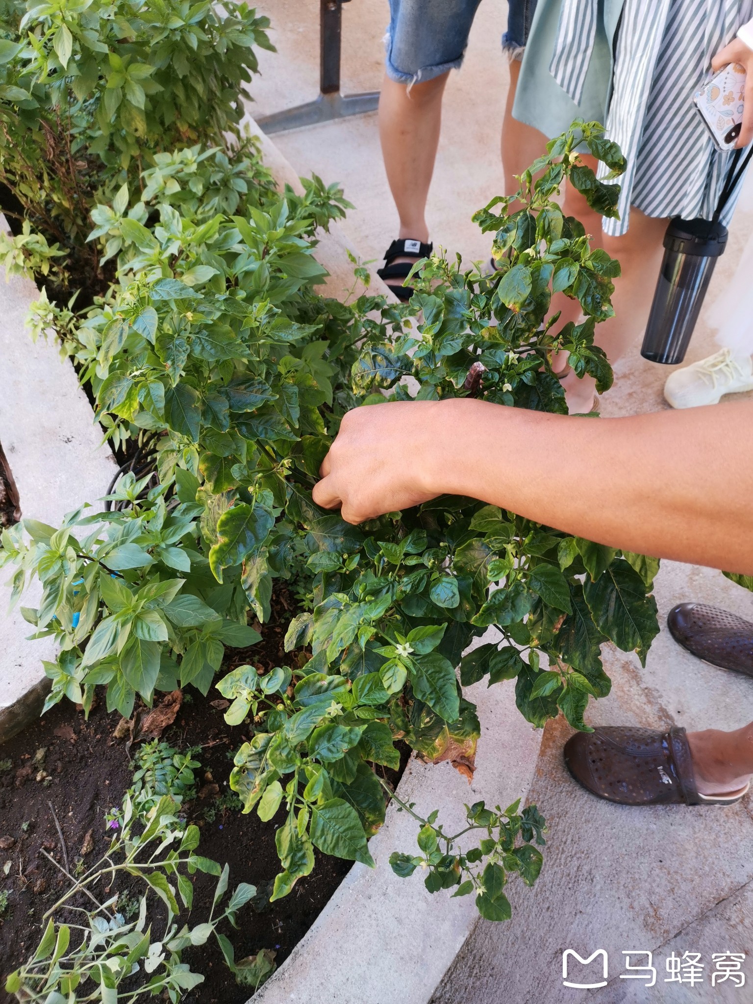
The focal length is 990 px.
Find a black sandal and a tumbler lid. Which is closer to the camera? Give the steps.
Black sandal: at (402, 265), depth ≈ 185.9 cm
Tumbler lid: at (696, 237), depth ≈ 135.2 cm
Compare the depths: 135.2 < 185.9
Closer: tumbler lid
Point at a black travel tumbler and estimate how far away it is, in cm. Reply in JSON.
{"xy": [682, 286], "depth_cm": 139.3}
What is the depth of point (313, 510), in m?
0.97
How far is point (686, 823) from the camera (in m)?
1.38
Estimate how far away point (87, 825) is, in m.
1.14
